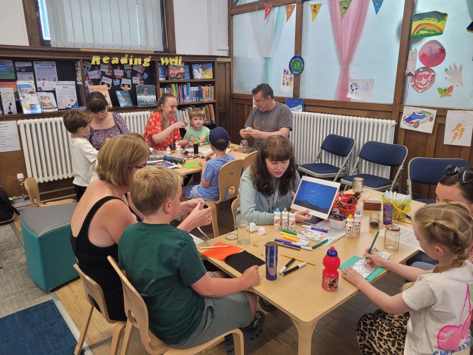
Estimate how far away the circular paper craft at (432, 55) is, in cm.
376.2
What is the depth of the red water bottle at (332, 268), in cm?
144.6
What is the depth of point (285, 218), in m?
2.012
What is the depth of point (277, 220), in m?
2.016
